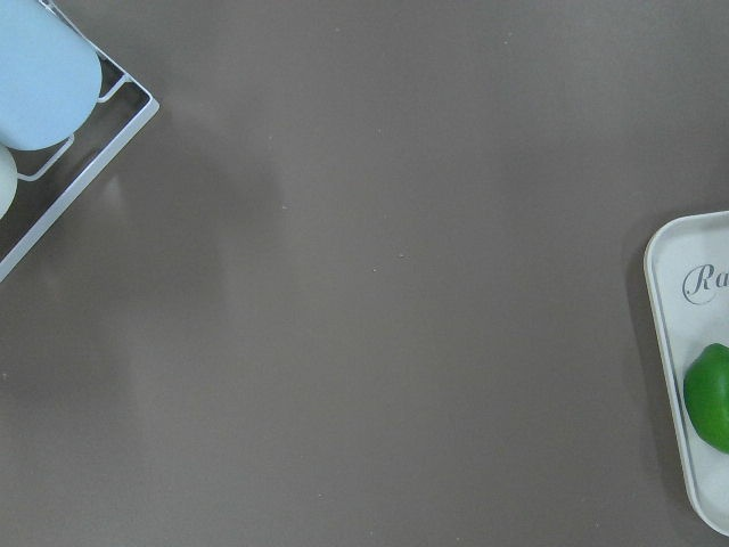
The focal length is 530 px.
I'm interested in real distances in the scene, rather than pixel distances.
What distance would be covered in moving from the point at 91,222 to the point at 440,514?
1.036 ft

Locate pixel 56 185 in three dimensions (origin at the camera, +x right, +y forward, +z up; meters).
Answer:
(-0.218, 0.374, 0.065)

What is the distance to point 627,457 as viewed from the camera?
368mm

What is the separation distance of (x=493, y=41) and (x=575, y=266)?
0.177m

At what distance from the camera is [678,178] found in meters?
0.389

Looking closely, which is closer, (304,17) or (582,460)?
(582,460)

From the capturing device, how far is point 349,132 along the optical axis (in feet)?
1.261

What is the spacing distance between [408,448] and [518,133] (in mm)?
239

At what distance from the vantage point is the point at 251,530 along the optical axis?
35.6cm

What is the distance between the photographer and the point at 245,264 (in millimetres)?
373

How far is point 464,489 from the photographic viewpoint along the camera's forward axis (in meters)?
0.363

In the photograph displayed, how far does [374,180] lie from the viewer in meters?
0.382

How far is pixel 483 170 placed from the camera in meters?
0.385

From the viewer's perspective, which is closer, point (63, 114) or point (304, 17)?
point (63, 114)

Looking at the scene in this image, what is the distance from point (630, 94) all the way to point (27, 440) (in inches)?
19.46

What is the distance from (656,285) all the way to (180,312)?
335mm

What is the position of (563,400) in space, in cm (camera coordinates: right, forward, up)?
(13.9, 37.1, -8.7)

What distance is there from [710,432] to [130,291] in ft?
1.301

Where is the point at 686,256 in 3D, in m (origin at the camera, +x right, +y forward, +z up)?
(0.232, 0.382, 0.014)

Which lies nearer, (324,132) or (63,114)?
(63,114)

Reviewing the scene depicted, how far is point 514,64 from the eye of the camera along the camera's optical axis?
39.3cm
